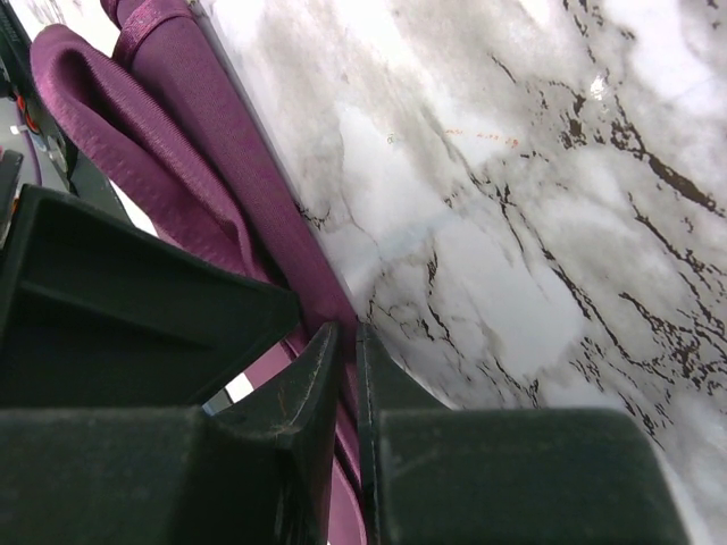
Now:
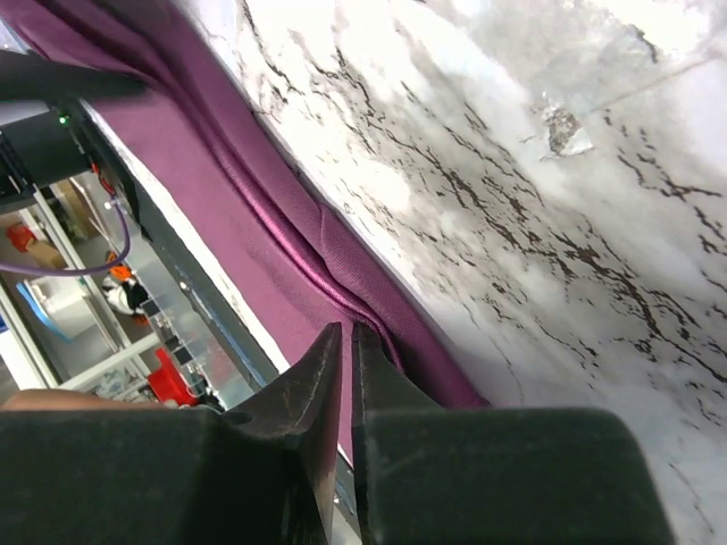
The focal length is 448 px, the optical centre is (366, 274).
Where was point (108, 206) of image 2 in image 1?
[15, 130]
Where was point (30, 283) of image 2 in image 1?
out of view
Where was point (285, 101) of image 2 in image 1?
[431, 337]
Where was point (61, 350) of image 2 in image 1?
out of view
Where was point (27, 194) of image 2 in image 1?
out of view
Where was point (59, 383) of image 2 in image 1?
out of view
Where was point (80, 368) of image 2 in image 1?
out of view
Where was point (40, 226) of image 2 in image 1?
out of view
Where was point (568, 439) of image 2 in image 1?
on the gripper
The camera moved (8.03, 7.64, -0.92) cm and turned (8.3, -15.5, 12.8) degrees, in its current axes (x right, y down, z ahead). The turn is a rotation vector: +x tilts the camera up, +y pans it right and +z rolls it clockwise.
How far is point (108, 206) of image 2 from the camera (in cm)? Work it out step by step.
Match in image 1: (15, 130)
Lens distortion: small
Corrected for the turn = (15, 130) rotated by (-8.3, 15.5, -12.8) degrees = (172, 269)
Disparity in x = 172 - 108 = 64 px
Pixels from centre = 172 - 366 = -194 px
Depth = (focal length · move right - pixels from centre · move ahead) / disparity = (448 · 8.03 - (-194) · (-0.92)) / 64 = (3597.44 - 178.48) / 64 = 3418.96 / 64 = 53.4 cm
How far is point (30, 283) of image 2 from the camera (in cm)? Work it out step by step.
Match in image 1: out of view, so can't triangulate
Depth by eye ≈ 199.7 cm
